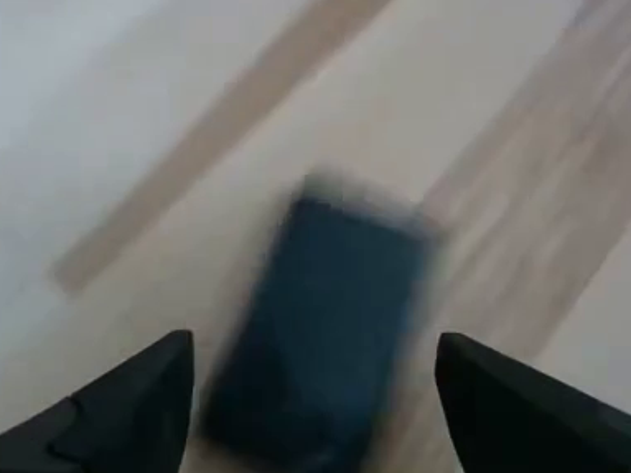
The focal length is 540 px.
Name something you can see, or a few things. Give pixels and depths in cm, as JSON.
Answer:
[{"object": "dark flat block", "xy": [323, 343], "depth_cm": 10.8}]

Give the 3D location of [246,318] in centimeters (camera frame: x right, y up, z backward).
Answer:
(-1.4, -1.7, -10.9)

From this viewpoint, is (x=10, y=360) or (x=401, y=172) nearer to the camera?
(x=10, y=360)

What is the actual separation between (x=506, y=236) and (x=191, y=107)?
86mm

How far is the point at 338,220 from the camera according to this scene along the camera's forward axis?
120 millimetres

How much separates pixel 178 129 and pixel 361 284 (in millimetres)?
59

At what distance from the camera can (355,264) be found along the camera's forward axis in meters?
0.117

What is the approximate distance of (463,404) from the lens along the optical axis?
95 mm

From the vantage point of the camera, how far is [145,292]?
4.61 inches

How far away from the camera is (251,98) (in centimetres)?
13.8

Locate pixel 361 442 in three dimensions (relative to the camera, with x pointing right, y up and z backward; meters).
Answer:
(0.009, -0.040, -0.104)

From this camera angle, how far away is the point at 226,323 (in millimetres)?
119

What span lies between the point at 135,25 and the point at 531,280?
0.394 feet

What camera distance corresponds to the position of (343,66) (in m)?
0.147

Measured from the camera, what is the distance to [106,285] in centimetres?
11.6

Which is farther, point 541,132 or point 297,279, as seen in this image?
point 541,132

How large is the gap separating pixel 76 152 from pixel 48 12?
41 mm

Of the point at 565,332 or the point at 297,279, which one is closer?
the point at 297,279
